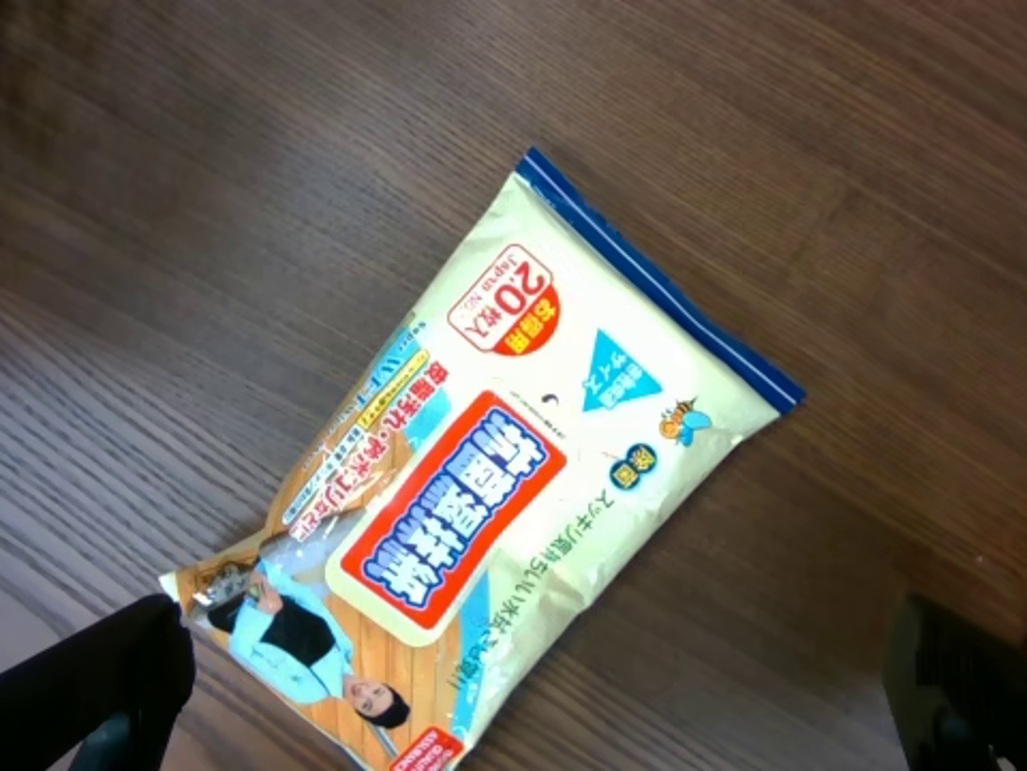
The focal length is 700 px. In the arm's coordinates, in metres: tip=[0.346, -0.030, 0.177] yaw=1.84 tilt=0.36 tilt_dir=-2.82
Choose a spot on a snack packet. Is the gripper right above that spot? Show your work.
Snack packet: at (553, 399)
Going straight down, the gripper lands at: (544, 437)
Offset right in the image ≈ 0.003 m
Offset up in the image ≈ 0.014 m
Image right, in the arm's axes = (cos(yaw), sin(yaw)) = (cos(1.84), sin(1.84)) = (-0.266, 0.964)
Image up, in the arm's axes = (-sin(yaw), cos(yaw)) = (-0.964, -0.266)
Move = offset right * image right + offset up * image up = 0.003 * (-0.266, 0.964) + 0.014 * (-0.964, -0.266) = (-0.014, -0.001) m
Goal = tip + move = (0.346, -0.030) + (-0.014, -0.001) = (0.332, -0.031) m
Length of the move = sqrt((-0.014)^2 + (-0.001)^2) = 0.014 m
Lined up (within 0.02 m)? 0.014 < 0.02, so yes
